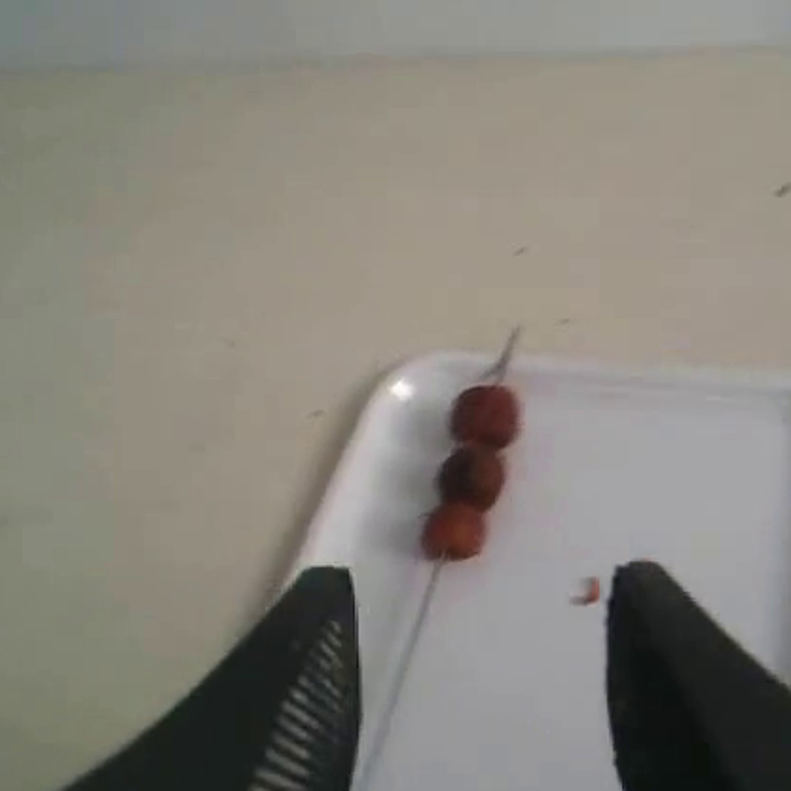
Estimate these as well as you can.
> Which image direction, right or left, takes a centred tool toward the tray seen at 712,475? Answer in JSON.
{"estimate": "right"}
> If this photo were cropped to just its right half, would most of the tray seen at 712,475 survive the crop? Answer in JSON.
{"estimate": "yes"}
